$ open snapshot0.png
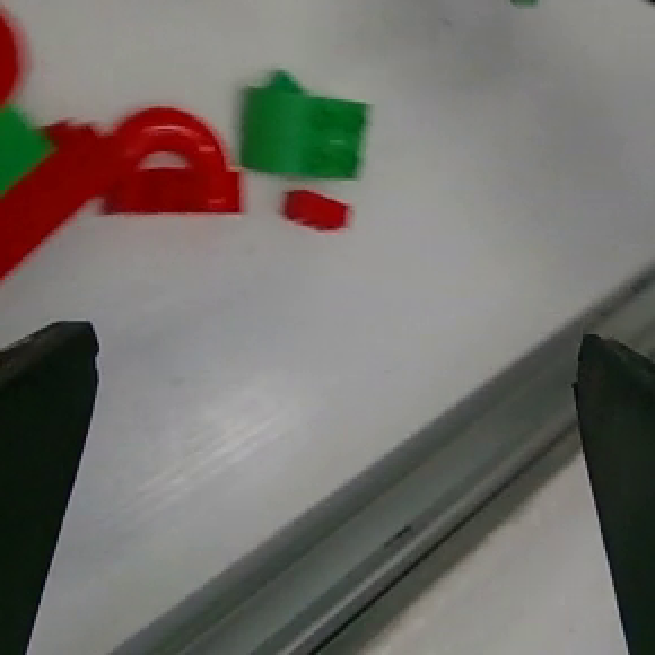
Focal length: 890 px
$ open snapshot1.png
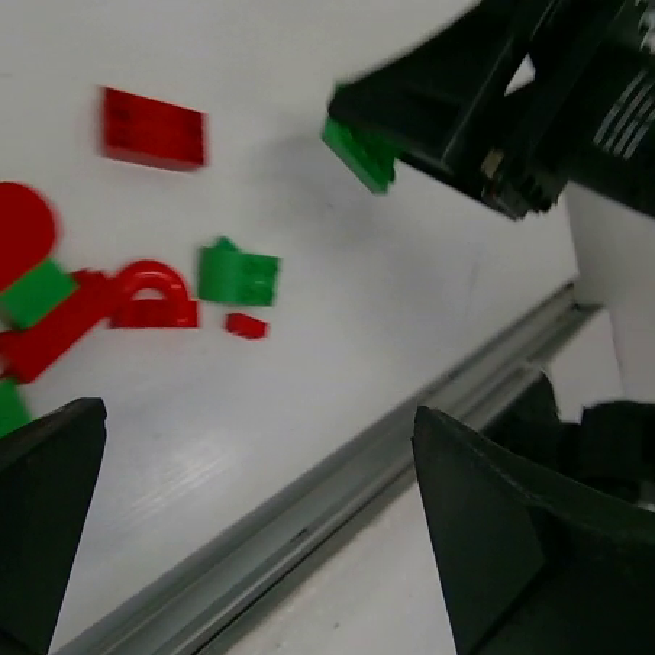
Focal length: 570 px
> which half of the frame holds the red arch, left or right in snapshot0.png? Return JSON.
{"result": "left"}
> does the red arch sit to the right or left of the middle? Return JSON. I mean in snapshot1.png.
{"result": "left"}
